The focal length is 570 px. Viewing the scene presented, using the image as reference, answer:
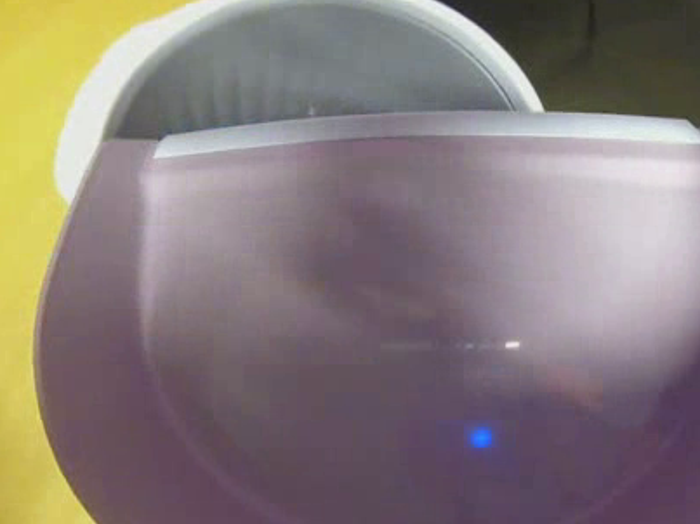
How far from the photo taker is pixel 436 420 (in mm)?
145

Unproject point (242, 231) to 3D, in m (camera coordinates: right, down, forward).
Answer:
(-0.034, -0.011, 0.171)

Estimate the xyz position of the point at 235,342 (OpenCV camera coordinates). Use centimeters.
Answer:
(-3.5, 2.7, 16.3)

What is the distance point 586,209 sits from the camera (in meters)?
0.152

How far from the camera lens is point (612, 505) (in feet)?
0.402

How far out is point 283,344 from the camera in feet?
0.528

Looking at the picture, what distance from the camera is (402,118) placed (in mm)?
164

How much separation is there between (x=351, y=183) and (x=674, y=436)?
0.125m

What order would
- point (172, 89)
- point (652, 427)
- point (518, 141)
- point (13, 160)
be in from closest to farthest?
point (652, 427) < point (518, 141) < point (172, 89) < point (13, 160)

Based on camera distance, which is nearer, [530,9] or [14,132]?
[530,9]

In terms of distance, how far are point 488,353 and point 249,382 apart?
70 mm

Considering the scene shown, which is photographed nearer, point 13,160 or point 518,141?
point 518,141

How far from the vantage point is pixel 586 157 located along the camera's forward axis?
15.1 centimetres

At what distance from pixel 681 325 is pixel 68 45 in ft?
2.060

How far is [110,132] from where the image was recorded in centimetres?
24.0

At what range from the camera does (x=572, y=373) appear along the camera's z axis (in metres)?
0.143

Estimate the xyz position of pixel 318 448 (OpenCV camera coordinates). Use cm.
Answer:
(-1.0, 5.9, 14.7)

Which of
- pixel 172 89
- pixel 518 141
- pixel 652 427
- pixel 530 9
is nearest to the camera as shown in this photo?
pixel 652 427

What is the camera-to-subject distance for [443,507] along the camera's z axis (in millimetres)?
134

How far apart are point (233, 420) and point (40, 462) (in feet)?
1.276

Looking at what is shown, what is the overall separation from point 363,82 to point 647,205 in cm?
21.8

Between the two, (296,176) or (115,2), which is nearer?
(296,176)
